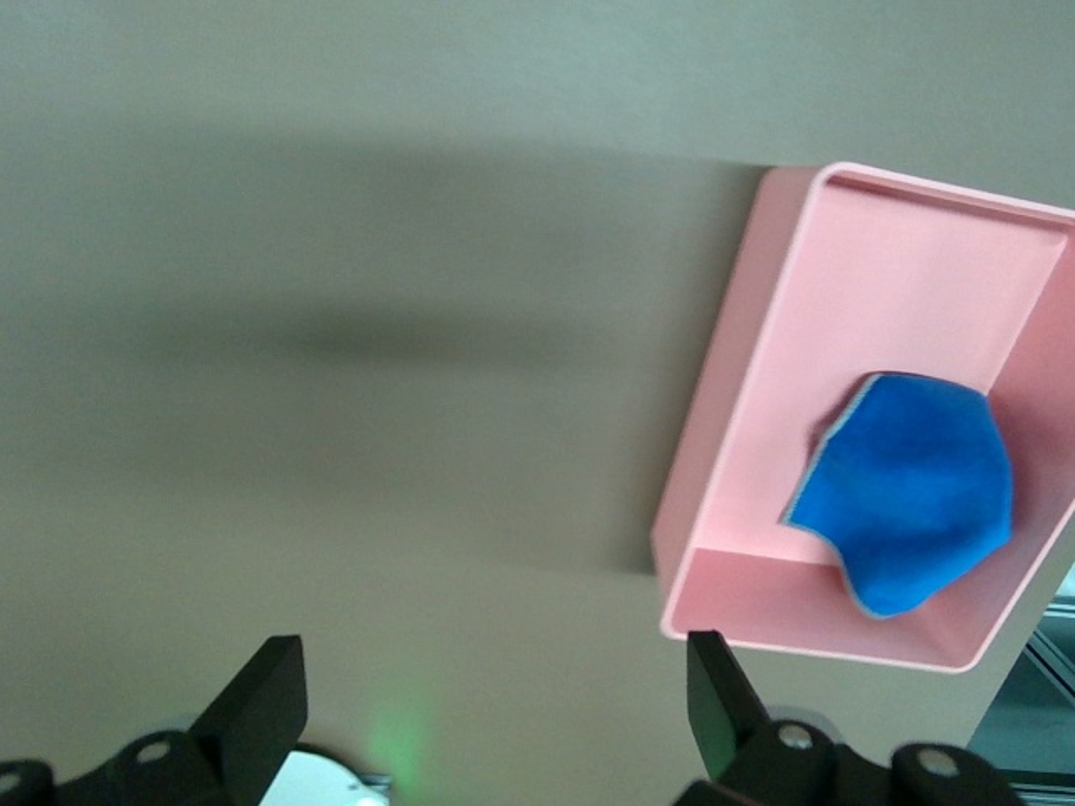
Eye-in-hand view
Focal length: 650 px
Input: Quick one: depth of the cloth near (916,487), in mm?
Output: Approx. 459mm
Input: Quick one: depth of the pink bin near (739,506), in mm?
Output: Approx. 531mm
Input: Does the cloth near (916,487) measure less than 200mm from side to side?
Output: Yes
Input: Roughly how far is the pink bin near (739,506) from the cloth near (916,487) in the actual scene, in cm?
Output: Approx. 12.9cm
